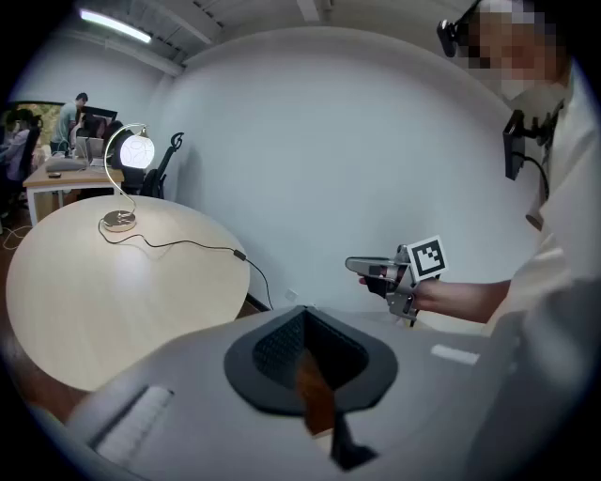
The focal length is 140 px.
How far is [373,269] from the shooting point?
10.44 inches

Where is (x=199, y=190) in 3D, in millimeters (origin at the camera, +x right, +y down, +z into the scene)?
(-1053, -492, 1217)

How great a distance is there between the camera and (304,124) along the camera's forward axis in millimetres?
829

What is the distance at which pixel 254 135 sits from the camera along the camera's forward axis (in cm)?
95.0

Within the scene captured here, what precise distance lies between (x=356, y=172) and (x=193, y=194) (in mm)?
1555

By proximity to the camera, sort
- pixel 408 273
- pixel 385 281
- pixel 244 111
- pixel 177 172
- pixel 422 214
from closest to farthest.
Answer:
1. pixel 408 273
2. pixel 385 281
3. pixel 422 214
4. pixel 244 111
5. pixel 177 172

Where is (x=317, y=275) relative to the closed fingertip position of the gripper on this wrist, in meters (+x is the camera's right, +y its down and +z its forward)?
(0.097, 0.213, 0.886)

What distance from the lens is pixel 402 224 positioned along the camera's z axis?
771mm

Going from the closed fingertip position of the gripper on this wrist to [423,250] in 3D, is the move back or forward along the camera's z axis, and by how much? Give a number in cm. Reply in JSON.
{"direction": "forward", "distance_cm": 9.2}

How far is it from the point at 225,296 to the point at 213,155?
1332 millimetres

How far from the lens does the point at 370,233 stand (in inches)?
33.06

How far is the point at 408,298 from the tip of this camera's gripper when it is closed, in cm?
25.5

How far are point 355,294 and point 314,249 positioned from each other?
0.439 meters

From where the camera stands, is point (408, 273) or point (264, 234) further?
point (264, 234)

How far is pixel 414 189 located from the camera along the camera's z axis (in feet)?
2.336

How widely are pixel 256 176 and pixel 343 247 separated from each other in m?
0.819

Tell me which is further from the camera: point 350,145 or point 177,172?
point 177,172

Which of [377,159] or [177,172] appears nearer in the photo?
[377,159]

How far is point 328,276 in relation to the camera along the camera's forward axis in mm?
973

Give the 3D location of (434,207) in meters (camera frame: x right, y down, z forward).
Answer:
(0.813, -0.196, 0.687)

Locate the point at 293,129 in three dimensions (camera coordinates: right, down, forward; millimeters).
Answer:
(-69, -773, 856)

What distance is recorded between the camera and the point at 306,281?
1.031m

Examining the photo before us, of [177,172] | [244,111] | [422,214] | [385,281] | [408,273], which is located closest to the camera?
[408,273]

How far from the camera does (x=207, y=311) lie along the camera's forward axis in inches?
12.80

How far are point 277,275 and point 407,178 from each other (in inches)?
44.75

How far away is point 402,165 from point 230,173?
127.9cm

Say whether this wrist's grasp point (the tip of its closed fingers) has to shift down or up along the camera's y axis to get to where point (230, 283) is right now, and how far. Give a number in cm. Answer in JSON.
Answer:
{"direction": "down", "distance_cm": 10.5}
